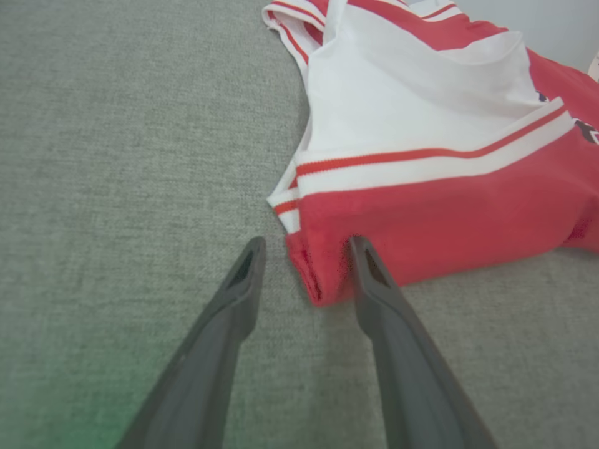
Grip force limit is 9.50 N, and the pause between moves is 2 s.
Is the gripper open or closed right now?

The gripper is open, with its two jaws apart.

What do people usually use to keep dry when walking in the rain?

An umbrella

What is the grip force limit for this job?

9.50 N

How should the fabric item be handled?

Pinch it gently by an edge or corner and move it slowly so it doesn't bunch up.

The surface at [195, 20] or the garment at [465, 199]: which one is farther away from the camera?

The surface at [195, 20], by depth.

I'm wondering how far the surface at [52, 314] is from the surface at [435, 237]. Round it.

Approximately 5 in.

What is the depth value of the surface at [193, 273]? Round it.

4 in, roughly.

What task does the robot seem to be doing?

It seems to be handling or folding a piece of clothing on a flat surface.

